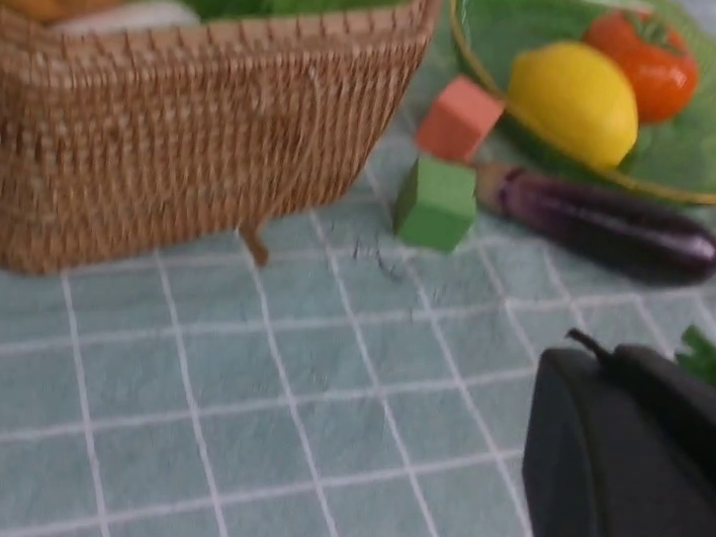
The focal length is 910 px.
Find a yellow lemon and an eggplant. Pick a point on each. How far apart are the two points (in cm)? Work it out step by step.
Yellow lemon: at (570, 93), depth ~ 55.8 cm
Eggplant: at (620, 230), depth ~ 52.3 cm
Gap across the image ~ 8.3 cm
Depth gap = 55.8 - 52.3 = 3.5 cm
Total distance = sqrt(gap across the image**2 + depth gap**2) = sqrt(8.3**2 + 3.5**2) = 9.0 cm
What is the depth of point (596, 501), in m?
0.081
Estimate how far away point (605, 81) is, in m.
0.560
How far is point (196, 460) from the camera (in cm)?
39.5
